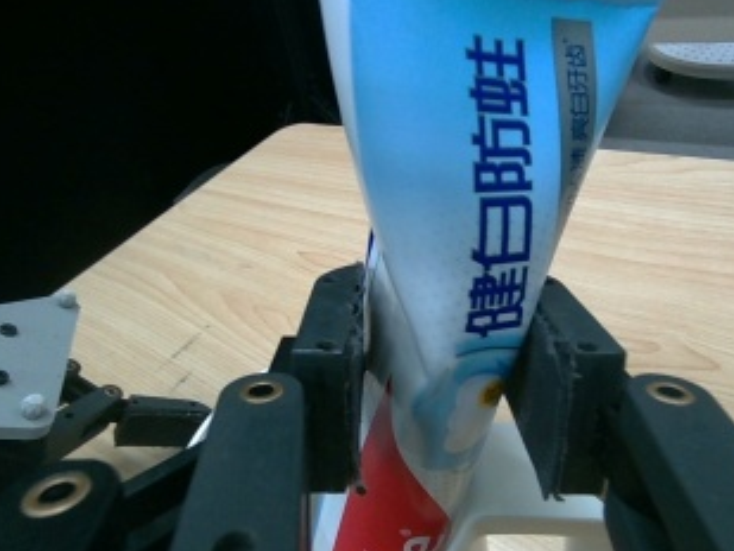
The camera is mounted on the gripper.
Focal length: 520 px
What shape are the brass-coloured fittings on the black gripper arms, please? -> Round, like rings
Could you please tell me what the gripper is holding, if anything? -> A toothpaste tube
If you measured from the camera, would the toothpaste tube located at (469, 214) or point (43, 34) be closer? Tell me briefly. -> The toothpaste tube located at (469, 214), by the look of it.
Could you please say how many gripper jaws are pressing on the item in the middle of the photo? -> There are two jaws pressing on it.
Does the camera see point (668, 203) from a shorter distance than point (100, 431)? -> no
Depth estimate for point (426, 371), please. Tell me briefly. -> Its depth is about 8.1 cm.
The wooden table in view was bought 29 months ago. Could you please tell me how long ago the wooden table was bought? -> 29 months ago
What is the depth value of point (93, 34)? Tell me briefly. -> I'd say 121.0 cm.
